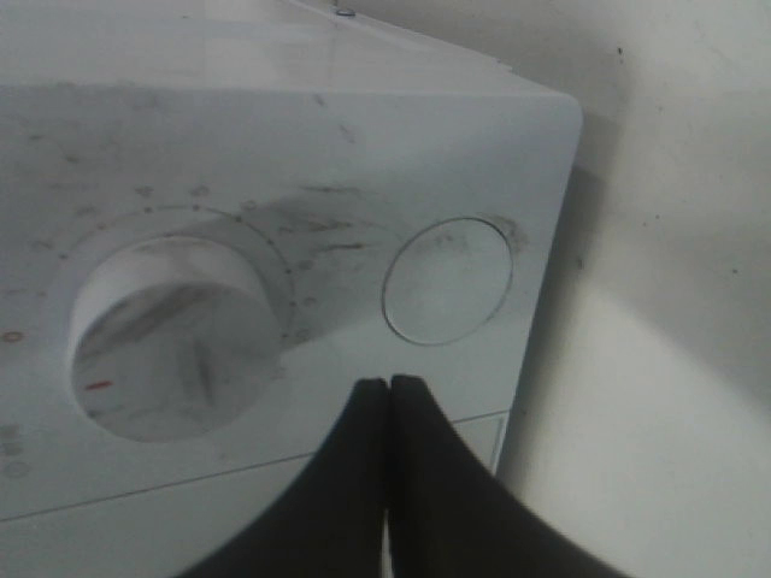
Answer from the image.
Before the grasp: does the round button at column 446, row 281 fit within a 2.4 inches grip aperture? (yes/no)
Yes.
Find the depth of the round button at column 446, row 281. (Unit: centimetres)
14.6
